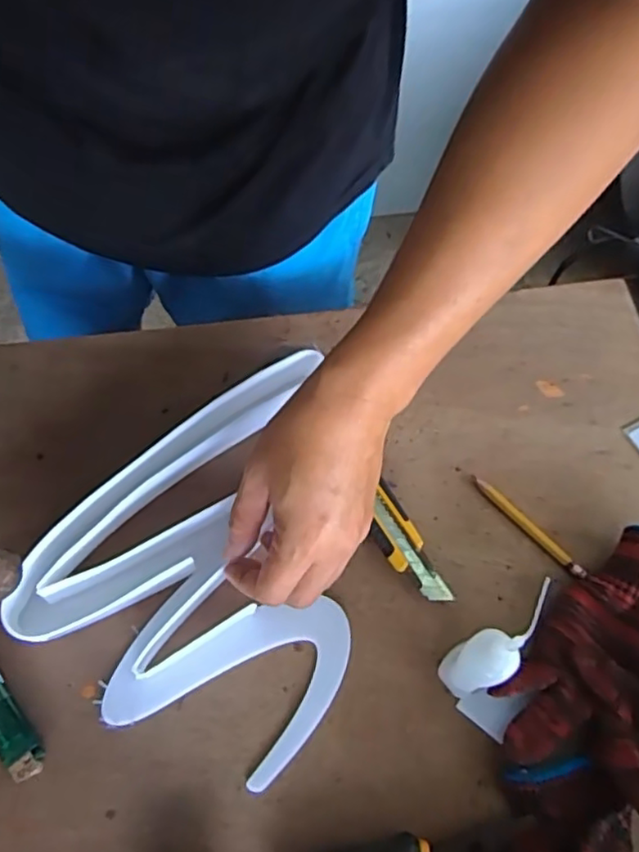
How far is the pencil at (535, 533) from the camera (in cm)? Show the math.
Edge pixels: (473, 477), (583, 577)
True span across the line of sight ≈ 10.8 cm
Apparent span = √((583 - 473)² + (577 - 477)²) = 149 px
Focal length ≈ 630 px
Distance = focal length · true span / apparent span = 630 · 10.8 / 149 = 45.7 cm
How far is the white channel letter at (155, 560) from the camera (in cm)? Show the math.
Edge pixels: (307, 349), (34, 643)
True span across the line of sight ≈ 27.5 cm
Apparent span = √((307 - 34)² + (643 - 349)²) = 401 px
Distance = focal length · true span / apparent span = 630 · 27.5 / 401 = 43.2 cm
